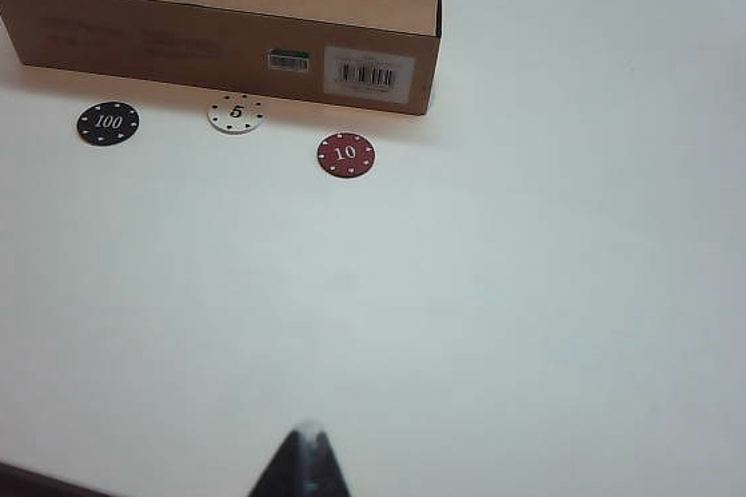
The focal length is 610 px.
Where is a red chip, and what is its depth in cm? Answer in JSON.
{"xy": [346, 152], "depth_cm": 40.5}
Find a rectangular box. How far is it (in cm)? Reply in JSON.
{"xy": [254, 26], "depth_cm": 39.4}
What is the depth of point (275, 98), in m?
0.436
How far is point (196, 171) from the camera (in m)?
0.388
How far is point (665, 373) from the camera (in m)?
0.325
